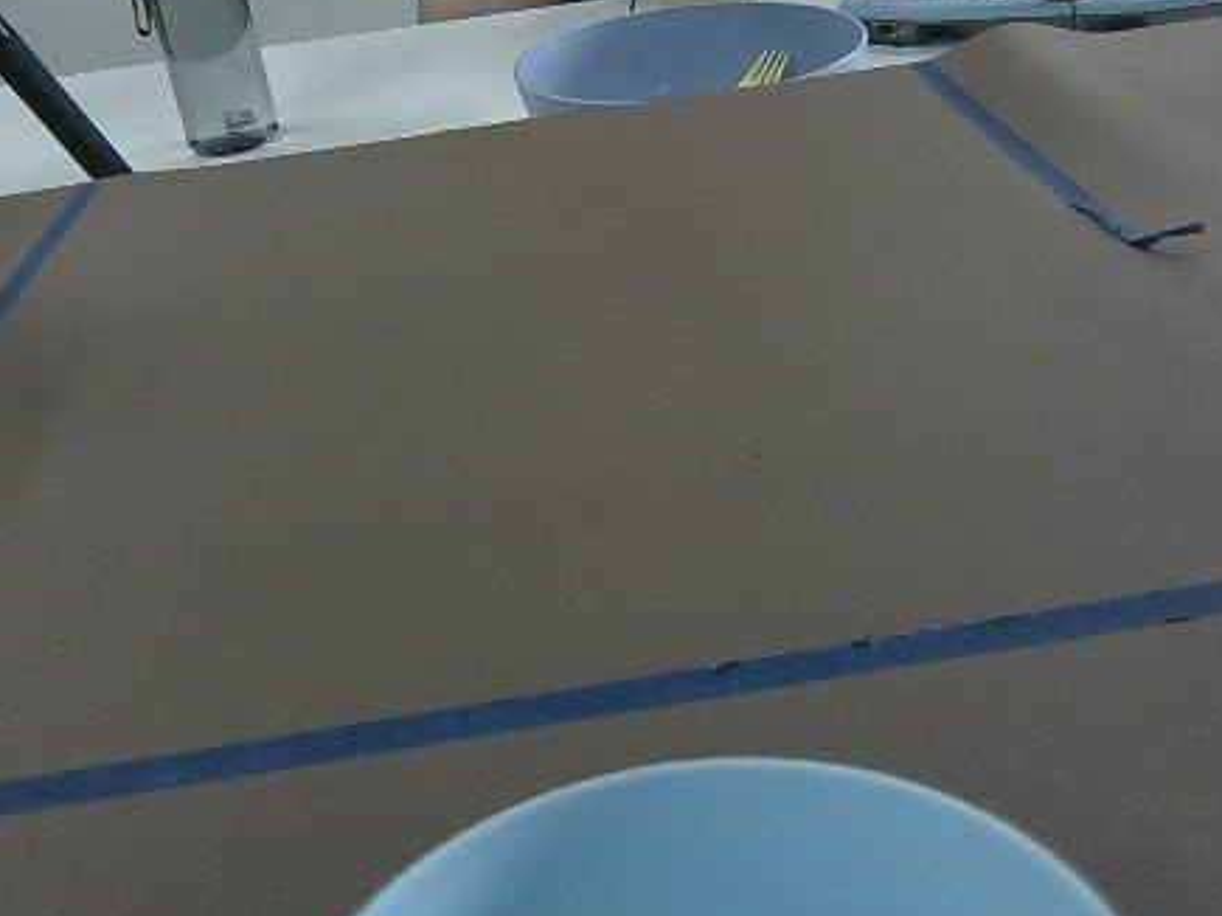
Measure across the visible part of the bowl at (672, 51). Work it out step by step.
True size ~ 19.6 cm
Opposite edges: (515, 77), (859, 22)
Apparent size = sqrt((859 - 515)**2 + (77 - 22)**2) = 348 px
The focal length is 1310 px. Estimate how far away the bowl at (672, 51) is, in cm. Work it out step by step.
Depth = focal length * true size / apparent size = 1310 * 19.6 / 348 = 73.8 cm
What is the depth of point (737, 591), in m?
0.302
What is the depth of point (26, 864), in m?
0.254
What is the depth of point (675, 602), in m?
0.301
